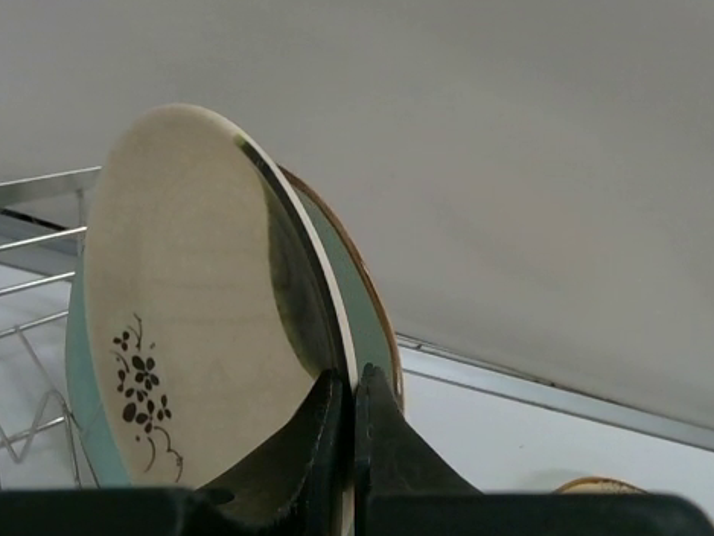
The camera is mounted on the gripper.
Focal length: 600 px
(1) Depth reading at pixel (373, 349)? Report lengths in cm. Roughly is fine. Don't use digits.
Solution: Nineteen centimetres.
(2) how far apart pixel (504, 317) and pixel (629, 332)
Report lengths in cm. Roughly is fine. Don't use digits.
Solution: Ten centimetres.
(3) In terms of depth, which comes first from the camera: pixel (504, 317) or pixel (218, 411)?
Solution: Pixel (218, 411).
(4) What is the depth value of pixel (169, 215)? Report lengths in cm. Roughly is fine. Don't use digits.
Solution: Twenty centimetres.
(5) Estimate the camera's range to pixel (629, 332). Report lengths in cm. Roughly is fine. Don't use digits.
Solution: Forty-six centimetres.
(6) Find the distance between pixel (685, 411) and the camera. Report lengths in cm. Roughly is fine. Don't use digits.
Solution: Fifty-two centimetres.
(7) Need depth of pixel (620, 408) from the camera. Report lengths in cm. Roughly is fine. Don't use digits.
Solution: Fifty-two centimetres.
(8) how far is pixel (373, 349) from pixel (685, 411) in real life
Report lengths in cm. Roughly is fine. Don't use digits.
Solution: Forty-six centimetres.
